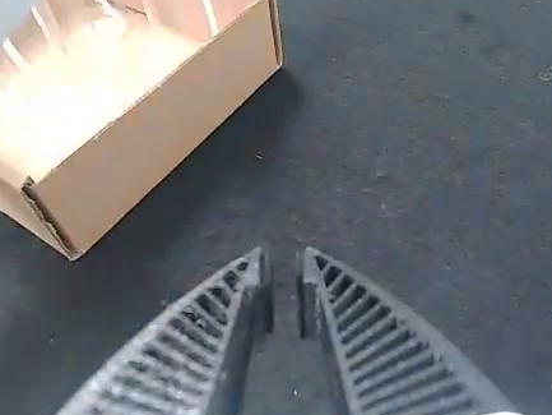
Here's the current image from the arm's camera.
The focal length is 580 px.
The camera depth at the point at x=110, y=304 is 237 mm.
A straight line from the point at x=352, y=196 to the point at x=105, y=139 would be 104 mm long.
The distance from the camera to the point at x=105, y=271 is 246 mm.
Of the point at x=432, y=411 and the point at x=352, y=196, the camera is farther from the point at x=352, y=196.
By my estimate, the point at x=105, y=139 is 235 mm from the camera.
Relative to the camera, the point at x=530, y=95 sits at a depth of 269 mm.
The point at x=84, y=298 and the point at x=105, y=271 are 13 mm apart.
